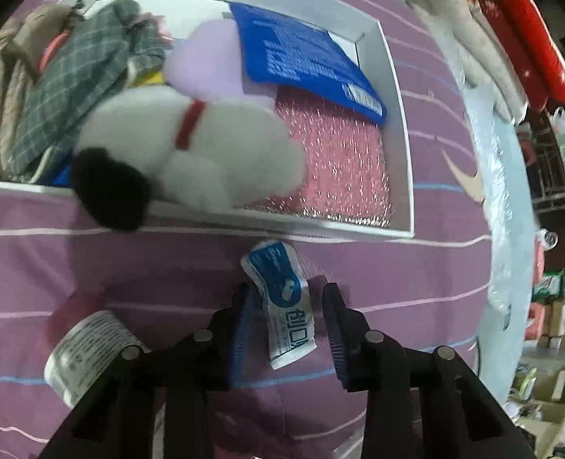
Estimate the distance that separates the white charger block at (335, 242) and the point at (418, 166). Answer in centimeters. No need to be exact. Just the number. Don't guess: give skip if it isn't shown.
skip
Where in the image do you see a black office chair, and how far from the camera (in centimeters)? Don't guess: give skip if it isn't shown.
skip
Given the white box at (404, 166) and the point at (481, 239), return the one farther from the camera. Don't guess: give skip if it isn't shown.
point at (481, 239)
